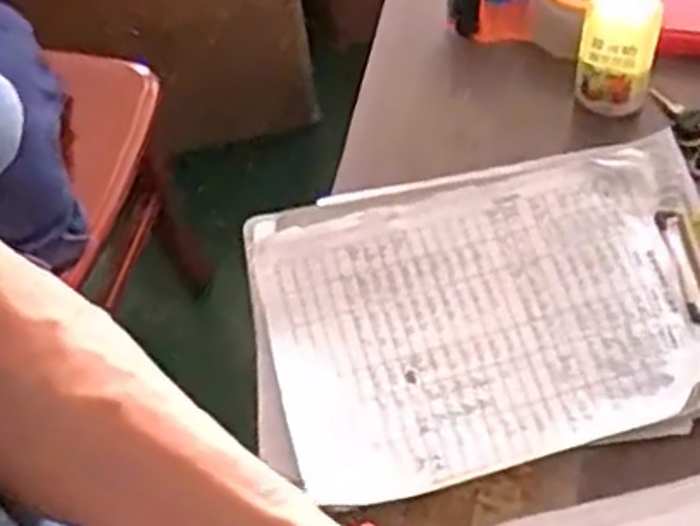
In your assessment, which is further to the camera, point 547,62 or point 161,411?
point 547,62

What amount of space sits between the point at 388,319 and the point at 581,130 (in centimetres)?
24.8

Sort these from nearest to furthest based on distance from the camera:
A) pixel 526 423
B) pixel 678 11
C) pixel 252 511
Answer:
pixel 252 511, pixel 526 423, pixel 678 11

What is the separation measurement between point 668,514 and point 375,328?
0.772 ft

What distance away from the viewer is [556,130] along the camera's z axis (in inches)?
32.85

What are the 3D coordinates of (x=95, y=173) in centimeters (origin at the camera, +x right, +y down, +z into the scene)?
(-29.5, -10.7, 124.6)

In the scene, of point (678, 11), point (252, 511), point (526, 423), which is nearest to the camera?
point (252, 511)

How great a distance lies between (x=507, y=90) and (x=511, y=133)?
38mm

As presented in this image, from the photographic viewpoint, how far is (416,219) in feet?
2.438

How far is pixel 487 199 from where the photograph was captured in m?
0.745

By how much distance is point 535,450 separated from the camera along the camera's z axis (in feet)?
2.077

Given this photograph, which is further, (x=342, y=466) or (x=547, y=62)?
(x=547, y=62)

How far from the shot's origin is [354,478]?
2.172ft

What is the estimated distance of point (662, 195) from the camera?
2.377 ft

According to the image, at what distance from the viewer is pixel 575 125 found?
821 millimetres

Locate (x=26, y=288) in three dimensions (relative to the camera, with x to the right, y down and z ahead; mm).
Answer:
(-122, 10, 408)

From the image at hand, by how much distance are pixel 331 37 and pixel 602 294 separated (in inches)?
45.54

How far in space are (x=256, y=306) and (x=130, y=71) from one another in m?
0.543

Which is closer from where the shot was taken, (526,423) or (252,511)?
(252,511)

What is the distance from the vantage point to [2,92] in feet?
1.227

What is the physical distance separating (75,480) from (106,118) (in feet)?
2.876

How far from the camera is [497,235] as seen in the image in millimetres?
732

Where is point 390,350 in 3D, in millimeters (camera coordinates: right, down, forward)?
(30, 61, 700)
